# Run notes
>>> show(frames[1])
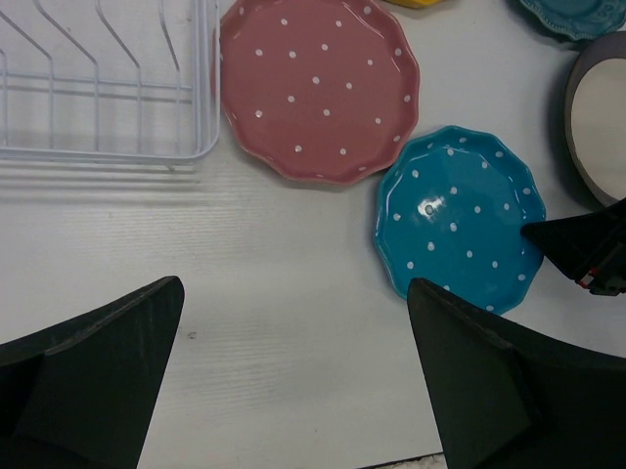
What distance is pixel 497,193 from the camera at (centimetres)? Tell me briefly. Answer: About 40.3cm from the camera.
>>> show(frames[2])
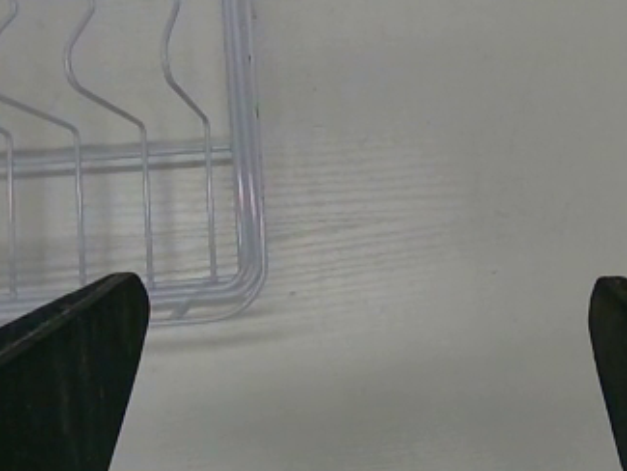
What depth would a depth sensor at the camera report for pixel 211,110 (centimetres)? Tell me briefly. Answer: Roughly 38.9cm.
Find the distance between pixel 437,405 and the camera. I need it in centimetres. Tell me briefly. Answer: Roughly 37.3cm.
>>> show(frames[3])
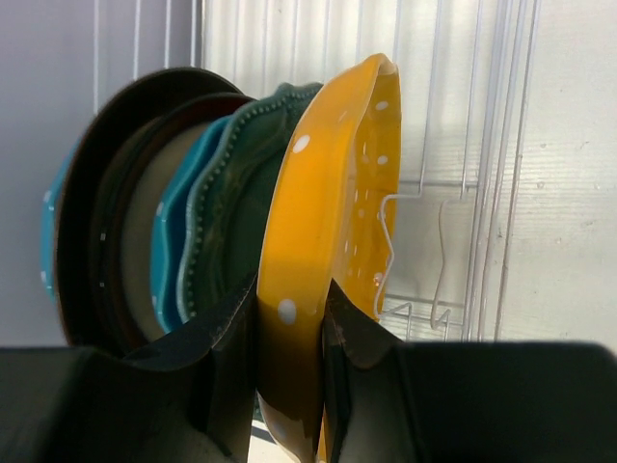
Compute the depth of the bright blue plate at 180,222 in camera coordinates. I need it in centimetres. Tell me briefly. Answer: Roughly 17.7cm.
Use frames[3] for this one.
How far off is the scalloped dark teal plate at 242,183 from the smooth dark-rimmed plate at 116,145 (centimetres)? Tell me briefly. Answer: Somewhere around 6.8cm.
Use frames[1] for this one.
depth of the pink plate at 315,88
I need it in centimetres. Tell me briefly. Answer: Looks like 35.1cm.
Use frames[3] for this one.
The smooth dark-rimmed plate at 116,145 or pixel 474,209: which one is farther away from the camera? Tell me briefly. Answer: Looks like pixel 474,209.
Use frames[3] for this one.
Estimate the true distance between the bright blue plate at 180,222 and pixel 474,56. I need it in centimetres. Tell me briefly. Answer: About 26.2cm, straight-line.
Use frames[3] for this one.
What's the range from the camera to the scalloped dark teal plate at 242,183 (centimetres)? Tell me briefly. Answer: 18.7cm.
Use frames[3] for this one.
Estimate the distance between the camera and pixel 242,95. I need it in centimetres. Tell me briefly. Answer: About 24.1cm from the camera.
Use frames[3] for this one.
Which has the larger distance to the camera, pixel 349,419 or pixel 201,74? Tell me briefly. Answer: Farther: pixel 201,74
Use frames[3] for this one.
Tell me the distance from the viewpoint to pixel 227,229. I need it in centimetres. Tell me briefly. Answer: Estimated at 18.2cm.
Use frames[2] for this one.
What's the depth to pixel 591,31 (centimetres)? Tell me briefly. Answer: 39.4cm, roughly.
